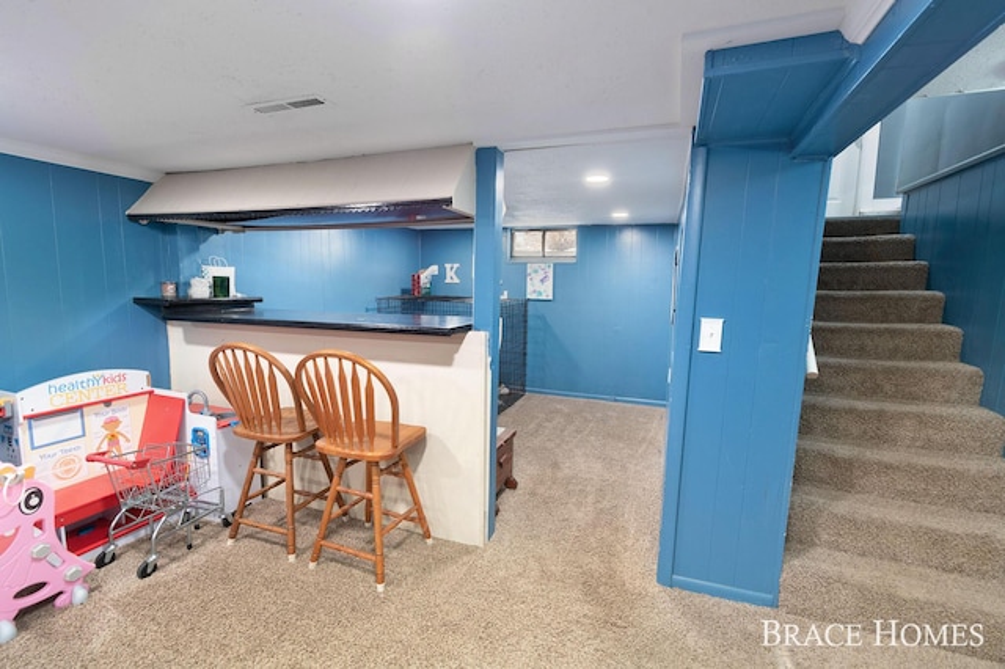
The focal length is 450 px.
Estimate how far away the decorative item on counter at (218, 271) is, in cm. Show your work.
Opposite edges: (219, 256), (219, 296)
Actual span ≈ 26.7 cm
Span in the image = 296 - 256 = 40 px
Distance from the camera = focal length · actual span / span in the image = 450 · 26.7 / 40 = 300.4 cm
